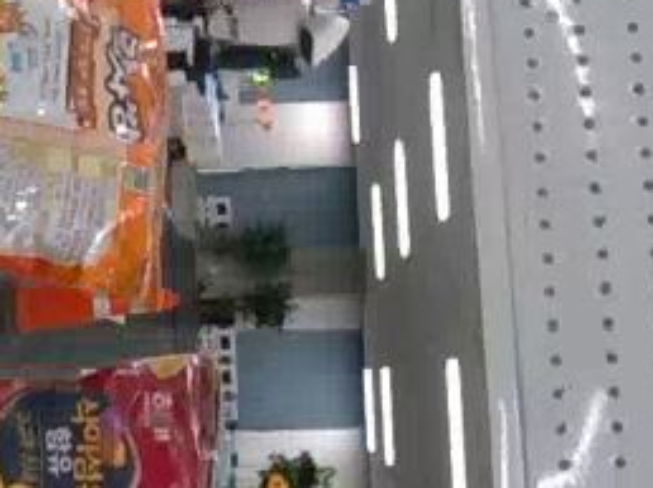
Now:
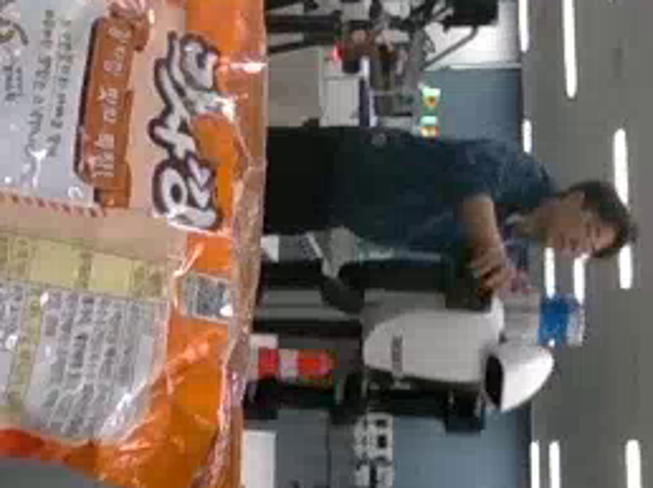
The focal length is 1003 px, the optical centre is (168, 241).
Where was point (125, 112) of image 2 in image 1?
[91, 74]
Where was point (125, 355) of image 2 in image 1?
[98, 211]
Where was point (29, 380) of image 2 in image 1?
[47, 226]
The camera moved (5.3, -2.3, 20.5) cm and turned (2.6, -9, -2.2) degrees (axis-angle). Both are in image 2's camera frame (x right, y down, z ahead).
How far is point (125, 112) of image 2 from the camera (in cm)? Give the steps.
Match in image 1: (91, 74)
Lens distortion: small
Without the rotation = (91, 74) rotated by (-2.6, 9, 2.2) degrees = (254, 121)
Parallax in x = 254 - 125 = 129 px
Pixels from centre = 254 - 168 = 86 px
Depth = (focal length × move right - pixels from centre × move ahead) / parallax = (1003 × 5.3 - 86 × 20.5) / 129 = (5315.9 - 1763) / 129 = 3552.9 / 129 = 27.5 cm
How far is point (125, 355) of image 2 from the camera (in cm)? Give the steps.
Match in image 1: (98, 211)
Lens distortion: small
Without the rotation = (98, 211) rotated by (-2.6, 9, 2.2) degrees = (256, 257)
Parallax in x = 256 - 125 = 131 px
Pixels from centre = 256 - 168 = 88 px
Depth = (focal length × move right - pixels from centre × move ahead) / parallax = (1003 × 5.3 - 88 × 20.5) / 131 = (5315.9 - 1804) / 131 = 3511.9 / 131 = 26.8 cm
